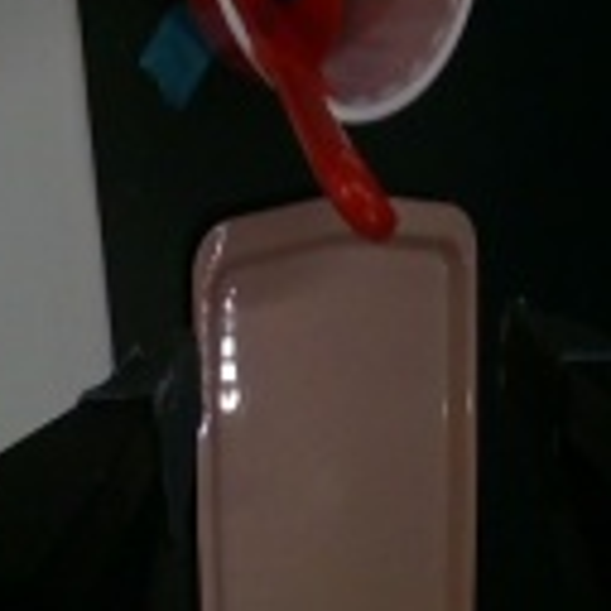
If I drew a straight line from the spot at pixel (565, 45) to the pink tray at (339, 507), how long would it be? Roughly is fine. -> 226 mm
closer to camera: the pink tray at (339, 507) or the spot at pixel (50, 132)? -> the spot at pixel (50, 132)
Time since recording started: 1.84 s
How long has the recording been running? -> 1.84 s
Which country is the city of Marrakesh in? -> Marrakesh is in Morocco.
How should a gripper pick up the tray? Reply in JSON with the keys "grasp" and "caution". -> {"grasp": "Hold it by the rim on opposite sides and keep it level", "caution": "The surface looks glossy and may be slippery, and the red object above its edge should be cleared first"}
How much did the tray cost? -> I can't tell the tray's price from a photo.
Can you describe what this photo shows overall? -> A glossy, pinkish tray lies on a dark surface, with a cup-like container at the top that is red and white. A long, shiny red object extends from the container over the tray's edge. Dark gripper fingers show at the sides, and there is a pale area on the left and a small blue patch near the top.
